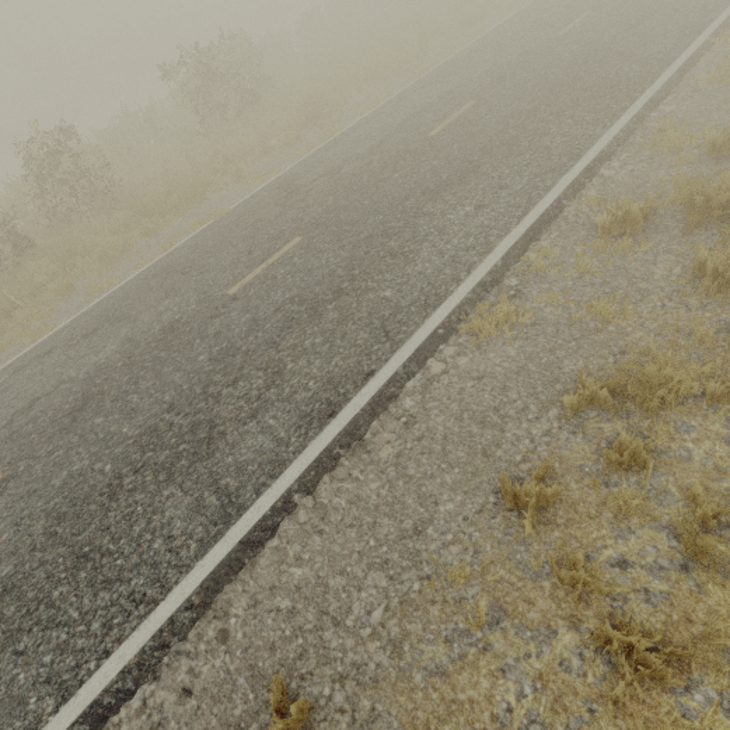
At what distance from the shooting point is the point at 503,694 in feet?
9.60

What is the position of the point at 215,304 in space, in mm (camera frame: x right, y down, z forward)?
(-2490, -983, 7394)

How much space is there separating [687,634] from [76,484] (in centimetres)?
604

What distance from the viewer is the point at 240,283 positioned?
767 cm

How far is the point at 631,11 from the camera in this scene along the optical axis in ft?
39.8

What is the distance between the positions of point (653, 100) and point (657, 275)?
5111 mm

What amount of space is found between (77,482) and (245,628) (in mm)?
3005

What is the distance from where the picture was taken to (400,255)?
6909mm

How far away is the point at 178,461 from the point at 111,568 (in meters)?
1.25

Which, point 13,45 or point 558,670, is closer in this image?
point 558,670

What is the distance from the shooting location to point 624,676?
2.68 meters

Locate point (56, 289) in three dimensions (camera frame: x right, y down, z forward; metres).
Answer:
(-7.37, -1.79, 10.54)

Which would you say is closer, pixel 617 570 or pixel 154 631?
pixel 617 570

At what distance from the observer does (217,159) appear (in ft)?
44.6

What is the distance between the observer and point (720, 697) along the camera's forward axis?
8.83ft

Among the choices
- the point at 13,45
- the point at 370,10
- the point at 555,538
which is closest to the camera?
the point at 555,538

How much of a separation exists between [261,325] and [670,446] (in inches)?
199

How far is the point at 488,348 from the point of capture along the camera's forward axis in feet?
17.4

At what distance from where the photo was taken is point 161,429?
217 inches

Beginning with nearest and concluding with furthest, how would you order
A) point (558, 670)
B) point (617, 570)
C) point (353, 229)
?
point (558, 670) < point (617, 570) < point (353, 229)

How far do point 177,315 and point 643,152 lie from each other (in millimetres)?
7993

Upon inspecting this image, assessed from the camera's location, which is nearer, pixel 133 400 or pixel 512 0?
pixel 133 400

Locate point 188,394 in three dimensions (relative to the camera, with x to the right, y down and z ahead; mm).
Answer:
(-2353, 401, 5865)
